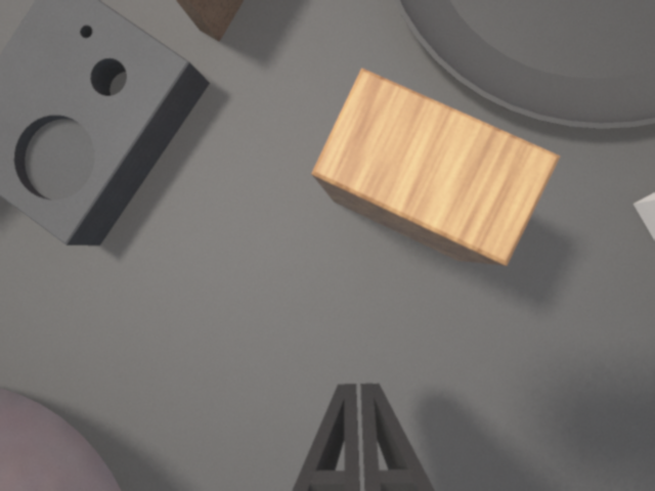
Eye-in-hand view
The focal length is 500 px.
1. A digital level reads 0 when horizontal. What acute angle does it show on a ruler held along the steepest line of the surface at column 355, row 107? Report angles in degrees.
about 0°
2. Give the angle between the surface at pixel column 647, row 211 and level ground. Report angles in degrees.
about 90°
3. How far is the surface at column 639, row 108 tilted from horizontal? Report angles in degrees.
about 24°
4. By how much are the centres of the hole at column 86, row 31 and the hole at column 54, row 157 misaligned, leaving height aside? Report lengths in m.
about 0.040 m
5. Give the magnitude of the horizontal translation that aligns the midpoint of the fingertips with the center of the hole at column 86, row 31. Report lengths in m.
about 0.134 m
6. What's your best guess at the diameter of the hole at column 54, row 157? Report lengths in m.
about 0.027 m
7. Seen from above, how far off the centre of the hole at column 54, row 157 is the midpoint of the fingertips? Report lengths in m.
about 0.115 m
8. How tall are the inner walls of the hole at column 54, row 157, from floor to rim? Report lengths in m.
about 0.005 m
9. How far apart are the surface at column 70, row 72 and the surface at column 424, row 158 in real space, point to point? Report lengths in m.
about 0.119 m
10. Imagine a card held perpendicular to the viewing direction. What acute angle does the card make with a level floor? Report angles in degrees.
about 5°
